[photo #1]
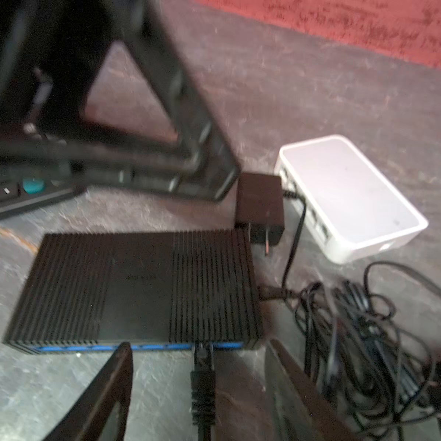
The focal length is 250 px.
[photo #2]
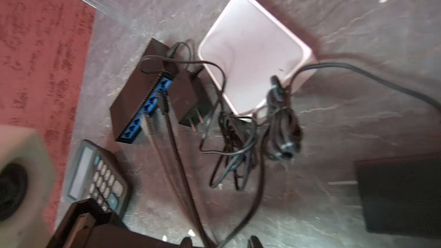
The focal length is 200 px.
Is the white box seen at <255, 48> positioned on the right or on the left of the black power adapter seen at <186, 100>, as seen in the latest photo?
right
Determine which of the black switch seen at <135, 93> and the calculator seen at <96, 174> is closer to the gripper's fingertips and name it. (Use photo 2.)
black switch
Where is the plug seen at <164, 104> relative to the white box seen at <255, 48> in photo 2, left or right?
left
